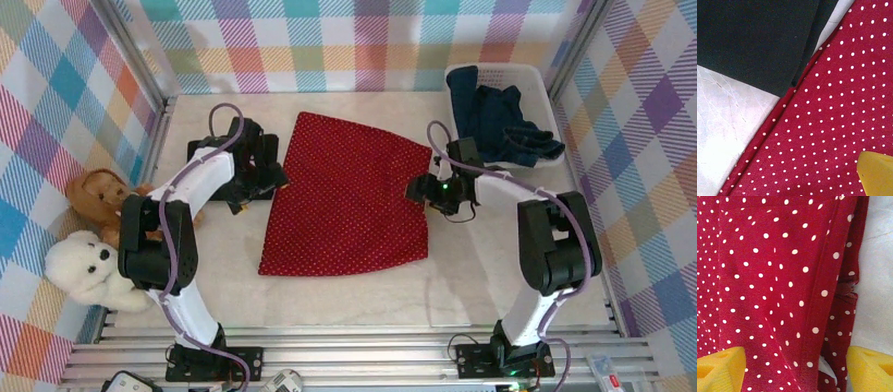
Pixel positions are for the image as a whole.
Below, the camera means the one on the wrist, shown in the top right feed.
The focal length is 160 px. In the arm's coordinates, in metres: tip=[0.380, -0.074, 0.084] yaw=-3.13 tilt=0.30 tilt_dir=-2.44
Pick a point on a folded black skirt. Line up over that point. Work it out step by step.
Folded black skirt: pixel (736, 37)
Spot straight below the gripper: (759, 118)
Offset right in the picture: about -0.018 m
Offset up in the picture: about 0.070 m
Picture right, in the arm's axes = (cos(yaw), sin(yaw)) = (cos(-3.13), sin(-3.13)) = (-1.000, -0.012)
Picture up, in the arm's axes = (-sin(yaw), cos(yaw)) = (0.012, -1.000)
Move = offset right * picture right + offset up * picture up = -0.018 * (-1.000, -0.012) + 0.070 * (0.012, -1.000) = (0.019, -0.070) m
Goal = tip + move = (0.380, -0.074) + (0.019, -0.070) = (0.399, -0.144) m
Length of the move = sqrt(0.019^2 + (-0.070)^2) = 0.073 m
Lined up already (within 0.02 m)? 0.073 >= 0.02, so no
